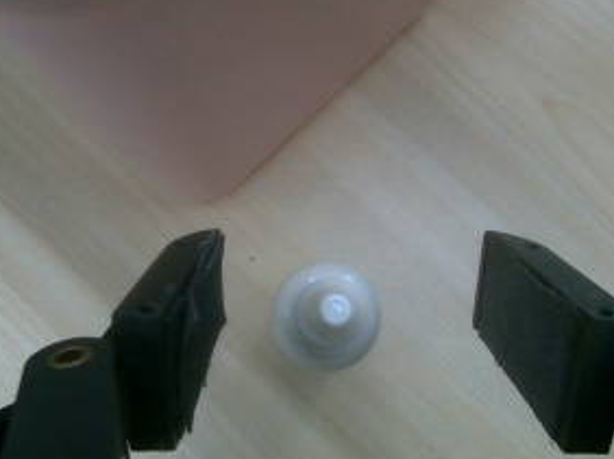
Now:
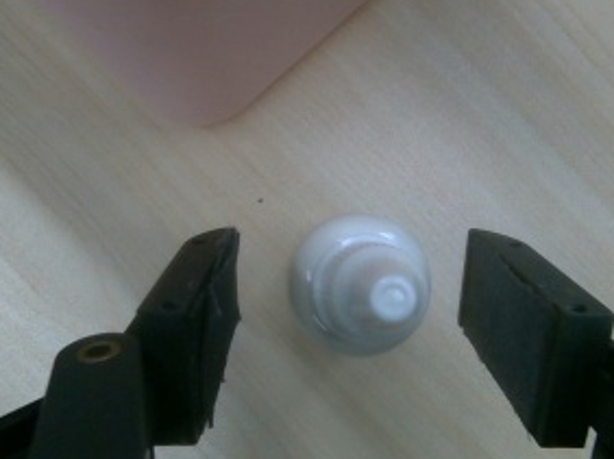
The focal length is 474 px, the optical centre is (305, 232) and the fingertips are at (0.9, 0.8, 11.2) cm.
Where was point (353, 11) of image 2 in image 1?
[320, 107]
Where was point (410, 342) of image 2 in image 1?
[381, 372]
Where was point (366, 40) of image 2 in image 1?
[332, 128]
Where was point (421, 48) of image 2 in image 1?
[376, 132]
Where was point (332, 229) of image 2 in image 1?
[304, 272]
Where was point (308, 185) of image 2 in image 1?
[290, 245]
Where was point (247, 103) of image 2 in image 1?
[238, 181]
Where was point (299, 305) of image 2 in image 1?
[283, 339]
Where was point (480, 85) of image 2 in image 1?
[424, 158]
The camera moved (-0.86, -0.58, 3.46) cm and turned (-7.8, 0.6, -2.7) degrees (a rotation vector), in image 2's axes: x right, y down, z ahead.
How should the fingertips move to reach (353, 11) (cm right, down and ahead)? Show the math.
Match in image 1: (320, 107)
Lens distortion: small
With the camera's turn undone = (320, 107) rotated by (7.8, -0.6, 2.7) degrees = (323, 36)
Shift in x = 323 - 353 = -30 px
Pixels from centre = 323 - 305 = 18 px
Depth = (focal length × move right - pixels from centre × move ahead) / shift = (474 × (-0.86) - 18 × 3.46) / (-30) = (-407.64 - 62.28) / (-30) = -469.92 / (-30) = 15.7 cm
Right of the camera = (x - centre x) × depth / focal length = (353 - 305) × 15.7 / 474 = 1.6 cm
Down from the camera = (y - centre y) × depth / focal length = (11 - 232) × 15.7 / 474 = -7.3 cm
Offset = (right, down, depth) - fingertips = (1.6, -7.3, 15.7) - (0.9, 0.8, 11.2) = (0.7, -8.1, 4.5) cm
Between the fingers? no
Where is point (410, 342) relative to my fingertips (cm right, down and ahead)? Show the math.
Match in image 1: (381, 372)
Lens distortion: small
With the camera's turn undone = (381, 372) rotated by (7.8, -0.6, 2.7) degrees = (369, 307)
Shift in x = 369 - 410 = -41 px
Pixels from centre = 369 - 305 = 64 px
Depth = (focal length × move right - pixels from centre × move ahead) / shift = (474 × (-0.86) - 64 × 3.46) / (-41) = (-407.64 - 221.44) / (-41) = -629.08 / (-41) = 15.3 cm
Right of the camera = (x - centre x) × depth / focal length = (410 - 305) × 15.3 / 474 = 3.4 cm
Down from the camera = (y - centre y) × depth / focal length = (342 - 232) × 15.3 / 474 = 3.6 cm
Offset = (right, down, depth) - fingertips = (3.4, 3.6, 15.3) - (0.9, 0.8, 11.2) = (2.5, 2.8, 4.1) cm
Between the fingers? no
